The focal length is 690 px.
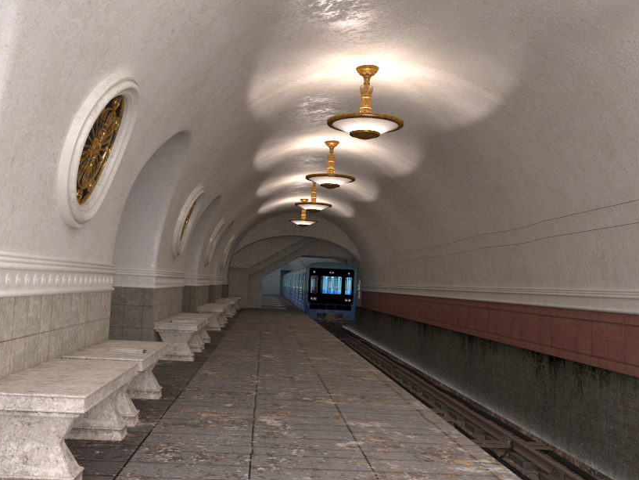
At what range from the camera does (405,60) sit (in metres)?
8.75

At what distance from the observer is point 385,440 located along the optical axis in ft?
17.1

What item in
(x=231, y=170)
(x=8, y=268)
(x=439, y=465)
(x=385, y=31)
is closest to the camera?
(x=8, y=268)

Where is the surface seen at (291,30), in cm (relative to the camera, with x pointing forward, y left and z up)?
(723, 30, 219)

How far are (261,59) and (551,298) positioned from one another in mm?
5381

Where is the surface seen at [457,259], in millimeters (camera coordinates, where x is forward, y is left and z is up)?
(14634, -2887, -405)

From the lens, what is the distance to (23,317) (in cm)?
427

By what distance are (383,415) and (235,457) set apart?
2.10m

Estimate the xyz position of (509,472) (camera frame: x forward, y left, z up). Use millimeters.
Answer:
(4485, -1202, -1471)

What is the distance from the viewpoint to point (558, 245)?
31.8 ft

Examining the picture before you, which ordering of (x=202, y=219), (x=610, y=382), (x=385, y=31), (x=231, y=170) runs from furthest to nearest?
(x=202, y=219) → (x=231, y=170) → (x=610, y=382) → (x=385, y=31)

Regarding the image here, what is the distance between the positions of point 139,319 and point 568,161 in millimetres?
5896

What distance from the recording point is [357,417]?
238 inches

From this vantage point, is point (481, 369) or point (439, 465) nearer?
point (439, 465)

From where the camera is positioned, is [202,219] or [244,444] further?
[202,219]

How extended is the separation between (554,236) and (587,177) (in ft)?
5.27

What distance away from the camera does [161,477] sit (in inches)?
155

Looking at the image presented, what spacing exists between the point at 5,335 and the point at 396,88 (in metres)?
7.14

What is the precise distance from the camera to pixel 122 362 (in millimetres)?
4927

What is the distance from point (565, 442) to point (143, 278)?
6157 millimetres

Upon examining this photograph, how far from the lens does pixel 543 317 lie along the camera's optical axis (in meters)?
10.3

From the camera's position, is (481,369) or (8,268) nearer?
(8,268)

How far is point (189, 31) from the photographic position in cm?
564
